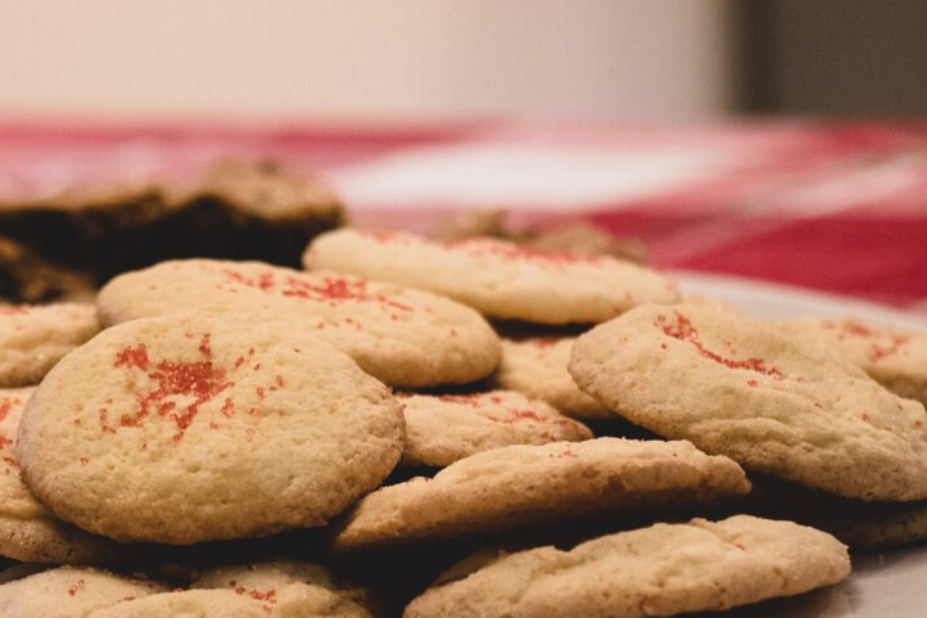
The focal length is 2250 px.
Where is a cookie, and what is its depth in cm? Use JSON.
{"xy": [628, 580], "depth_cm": 34.7}
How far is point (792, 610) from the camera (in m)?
0.360
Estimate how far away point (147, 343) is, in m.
0.397
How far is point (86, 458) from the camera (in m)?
0.372
